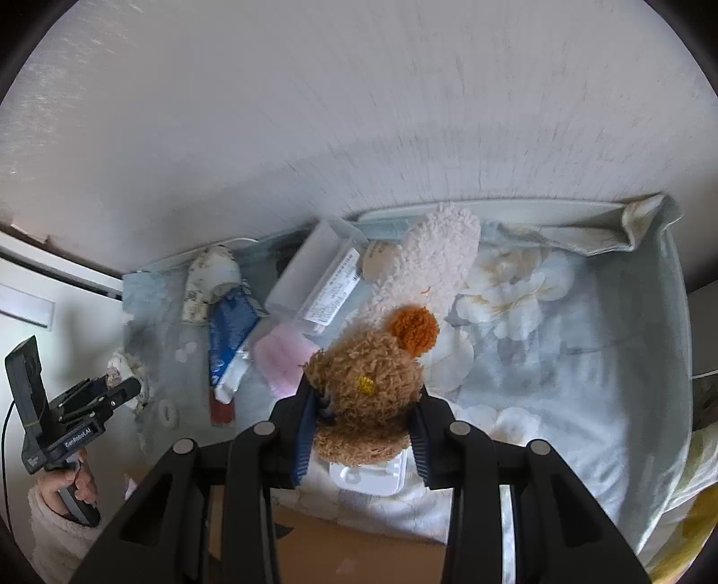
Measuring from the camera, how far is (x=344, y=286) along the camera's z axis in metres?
0.20

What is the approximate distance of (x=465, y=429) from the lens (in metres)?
0.07

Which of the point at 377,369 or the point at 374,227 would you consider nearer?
the point at 377,369

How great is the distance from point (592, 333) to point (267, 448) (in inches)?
9.28

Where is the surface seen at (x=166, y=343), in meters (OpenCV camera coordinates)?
(-0.256, 0.053, 0.299)

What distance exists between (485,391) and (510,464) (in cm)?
13.2

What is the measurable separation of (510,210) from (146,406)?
1.645 ft

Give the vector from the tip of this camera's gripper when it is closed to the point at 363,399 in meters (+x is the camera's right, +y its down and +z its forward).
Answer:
(0.000, -0.003, -0.037)

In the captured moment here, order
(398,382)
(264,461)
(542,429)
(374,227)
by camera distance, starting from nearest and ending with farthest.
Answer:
(264,461), (398,382), (542,429), (374,227)

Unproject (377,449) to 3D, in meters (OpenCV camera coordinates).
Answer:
(0.007, 0.055, 0.094)

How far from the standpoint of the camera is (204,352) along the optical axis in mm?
272

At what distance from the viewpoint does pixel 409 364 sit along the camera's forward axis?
0.10 m

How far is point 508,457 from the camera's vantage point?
0.06 metres

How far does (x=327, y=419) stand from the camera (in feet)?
0.32

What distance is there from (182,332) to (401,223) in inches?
11.17

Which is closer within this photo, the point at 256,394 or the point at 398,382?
the point at 398,382

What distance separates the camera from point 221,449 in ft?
0.22

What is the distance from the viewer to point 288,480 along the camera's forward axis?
0.203 feet

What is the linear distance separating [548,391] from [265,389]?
24.2 centimetres

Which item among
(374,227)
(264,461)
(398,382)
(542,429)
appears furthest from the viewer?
(374,227)

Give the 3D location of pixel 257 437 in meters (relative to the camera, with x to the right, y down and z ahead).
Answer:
(-0.030, 0.039, 0.070)

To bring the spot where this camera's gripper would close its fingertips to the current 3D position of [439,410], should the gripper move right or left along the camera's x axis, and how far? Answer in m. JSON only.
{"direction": "right", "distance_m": 0.027}

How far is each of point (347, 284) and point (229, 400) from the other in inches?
6.11

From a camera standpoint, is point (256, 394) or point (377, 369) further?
point (256, 394)

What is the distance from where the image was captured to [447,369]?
0.643 feet

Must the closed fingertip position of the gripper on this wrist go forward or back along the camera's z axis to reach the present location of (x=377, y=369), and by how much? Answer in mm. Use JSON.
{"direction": "back", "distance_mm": 37}

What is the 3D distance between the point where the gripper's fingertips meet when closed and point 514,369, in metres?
0.13
